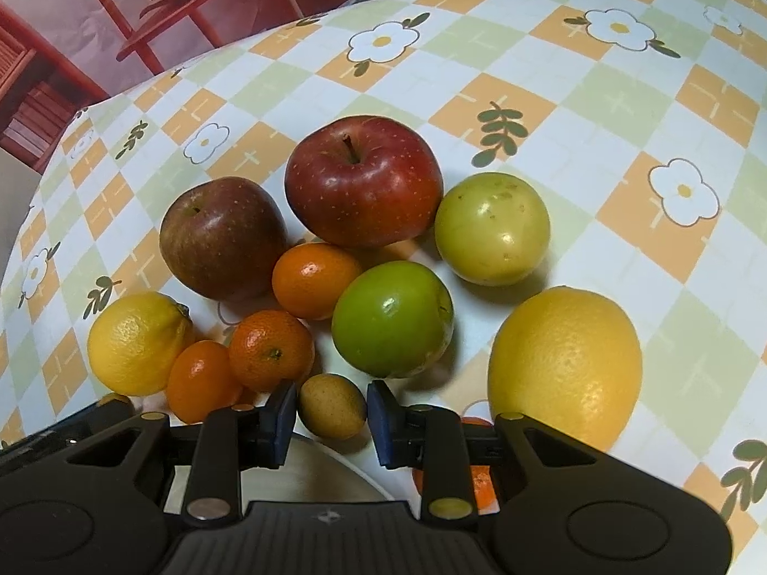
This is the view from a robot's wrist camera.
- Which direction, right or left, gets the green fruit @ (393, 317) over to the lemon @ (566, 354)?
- right
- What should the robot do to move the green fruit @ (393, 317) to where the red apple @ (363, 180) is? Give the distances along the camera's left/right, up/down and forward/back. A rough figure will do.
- left: 1 cm; up: 5 cm; forward: 1 cm
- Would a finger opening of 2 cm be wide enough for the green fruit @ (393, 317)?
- nope
